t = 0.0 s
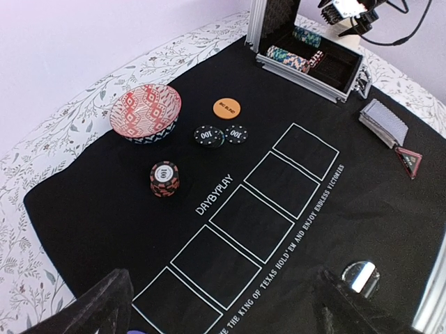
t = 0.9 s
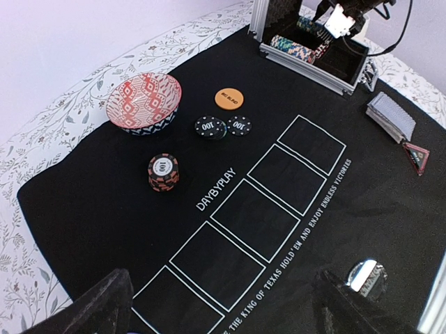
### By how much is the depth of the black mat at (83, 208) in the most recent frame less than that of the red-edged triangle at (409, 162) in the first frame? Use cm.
5.3 centimetres

